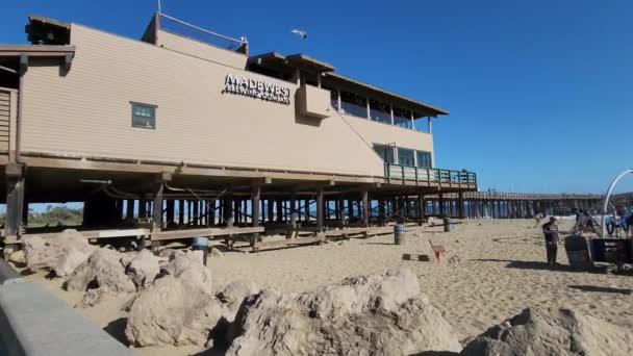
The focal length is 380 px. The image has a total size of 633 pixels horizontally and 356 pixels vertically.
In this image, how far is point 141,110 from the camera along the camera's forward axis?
13617mm

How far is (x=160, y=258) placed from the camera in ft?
33.1

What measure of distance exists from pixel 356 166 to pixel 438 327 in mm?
17167

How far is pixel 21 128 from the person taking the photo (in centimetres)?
1112

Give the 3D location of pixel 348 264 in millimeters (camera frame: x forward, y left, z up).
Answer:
(12523, -1043, -2855)

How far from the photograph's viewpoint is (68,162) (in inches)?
460

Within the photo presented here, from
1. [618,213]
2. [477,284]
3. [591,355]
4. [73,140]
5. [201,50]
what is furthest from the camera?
[618,213]

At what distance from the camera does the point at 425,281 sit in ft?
31.7

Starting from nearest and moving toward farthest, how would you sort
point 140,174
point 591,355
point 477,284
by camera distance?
point 591,355, point 477,284, point 140,174

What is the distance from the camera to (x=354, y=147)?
20.7m

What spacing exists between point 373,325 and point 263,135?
13.8m

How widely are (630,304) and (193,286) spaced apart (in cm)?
785

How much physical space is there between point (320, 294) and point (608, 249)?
10.8m

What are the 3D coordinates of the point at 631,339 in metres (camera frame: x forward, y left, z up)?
(2.57, -2.12, -1.09)

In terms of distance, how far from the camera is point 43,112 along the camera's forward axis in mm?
11570

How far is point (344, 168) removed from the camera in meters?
20.0

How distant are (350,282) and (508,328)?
6.63 feet

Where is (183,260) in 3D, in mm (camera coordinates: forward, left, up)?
(7703, 2682, -1672)

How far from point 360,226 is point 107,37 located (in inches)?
659

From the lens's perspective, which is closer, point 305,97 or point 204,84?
point 204,84

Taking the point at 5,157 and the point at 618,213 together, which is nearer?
the point at 5,157

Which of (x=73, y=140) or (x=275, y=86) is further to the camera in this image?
(x=275, y=86)

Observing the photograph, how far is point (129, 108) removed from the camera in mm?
13352
